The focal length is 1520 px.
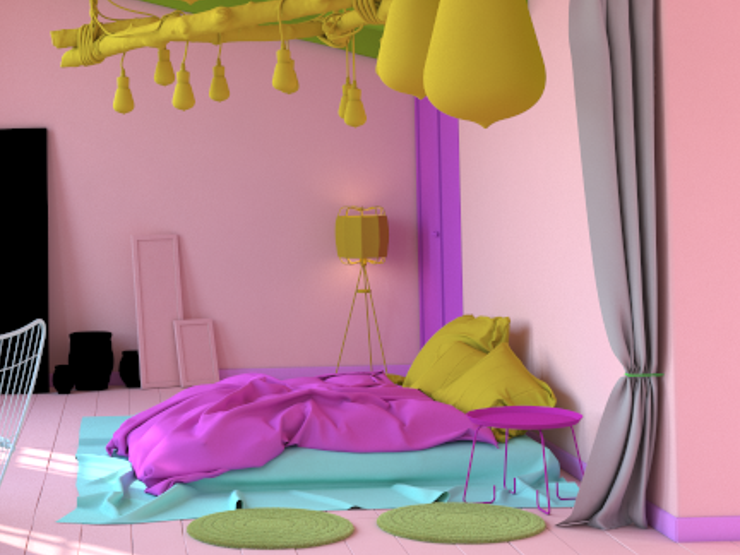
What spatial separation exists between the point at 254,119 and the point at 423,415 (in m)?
4.79

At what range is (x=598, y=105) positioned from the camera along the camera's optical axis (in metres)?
7.28

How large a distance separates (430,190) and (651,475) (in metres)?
5.37

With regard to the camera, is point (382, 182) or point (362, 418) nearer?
point (362, 418)

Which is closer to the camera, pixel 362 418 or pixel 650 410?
pixel 650 410

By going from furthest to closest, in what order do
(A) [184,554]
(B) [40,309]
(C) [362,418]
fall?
(B) [40,309], (C) [362,418], (A) [184,554]

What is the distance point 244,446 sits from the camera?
8452 millimetres

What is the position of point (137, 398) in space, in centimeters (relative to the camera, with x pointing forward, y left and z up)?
(1209, 185, -97)

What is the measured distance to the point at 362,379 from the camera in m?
10.1

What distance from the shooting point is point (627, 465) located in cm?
747

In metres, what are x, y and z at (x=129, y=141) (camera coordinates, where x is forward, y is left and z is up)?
(12.77, 2.04, 1.15)

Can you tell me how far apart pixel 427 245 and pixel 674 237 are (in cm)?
573

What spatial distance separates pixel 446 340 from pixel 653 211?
9.62ft

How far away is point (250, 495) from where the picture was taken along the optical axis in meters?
8.32

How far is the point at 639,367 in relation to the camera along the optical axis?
7.45m

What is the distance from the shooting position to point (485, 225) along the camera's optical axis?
35.4ft

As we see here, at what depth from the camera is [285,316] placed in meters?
13.1

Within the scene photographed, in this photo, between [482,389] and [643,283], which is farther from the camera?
[482,389]

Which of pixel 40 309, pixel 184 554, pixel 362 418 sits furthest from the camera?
pixel 40 309

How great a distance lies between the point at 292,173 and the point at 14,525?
592 centimetres

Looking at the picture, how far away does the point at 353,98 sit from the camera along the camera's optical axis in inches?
269

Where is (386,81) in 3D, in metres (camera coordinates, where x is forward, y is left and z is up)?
(1.81, -0.02, 0.23)

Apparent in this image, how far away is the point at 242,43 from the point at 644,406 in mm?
6468
